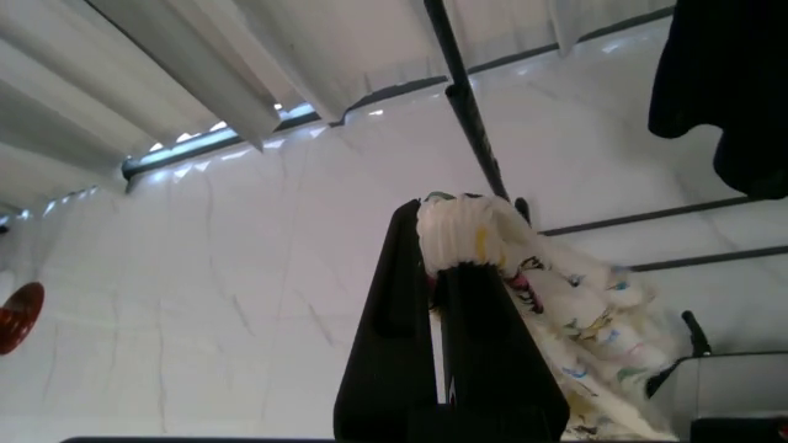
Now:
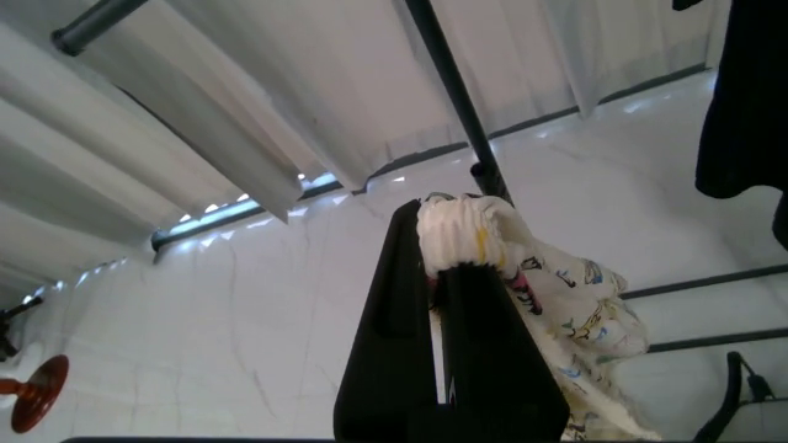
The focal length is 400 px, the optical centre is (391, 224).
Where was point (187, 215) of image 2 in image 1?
[159, 144]
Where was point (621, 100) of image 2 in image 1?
[600, 38]
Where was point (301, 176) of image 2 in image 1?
[277, 106]
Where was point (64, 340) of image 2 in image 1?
[36, 269]
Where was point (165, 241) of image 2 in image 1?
[137, 171]
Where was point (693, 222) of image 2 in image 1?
[653, 160]
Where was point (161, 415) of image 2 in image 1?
[143, 337]
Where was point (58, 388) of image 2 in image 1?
[35, 314]
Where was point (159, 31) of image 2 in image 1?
out of view
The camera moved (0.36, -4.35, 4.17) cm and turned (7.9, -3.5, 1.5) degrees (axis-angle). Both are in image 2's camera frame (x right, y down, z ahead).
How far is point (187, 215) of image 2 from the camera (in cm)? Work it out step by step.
Match in image 1: (159, 144)
Lens distortion: small
Without the rotation = (159, 144) rotated by (-7.9, 3.5, -1.5) degrees = (193, 207)
Parallax in y = 207 - 215 = -8 px, too small to triangulate
Estimated depth ≈ 211.8 cm
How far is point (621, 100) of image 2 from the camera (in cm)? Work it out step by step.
Match in image 1: (600, 38)
Lens distortion: small
Without the rotation = (600, 38) rotated by (-7.9, 3.5, -1.5) degrees = (616, 91)
Parallax in y = 91 - 100 = -9 px, too small to triangulate
Estimated depth ≈ 135.4 cm
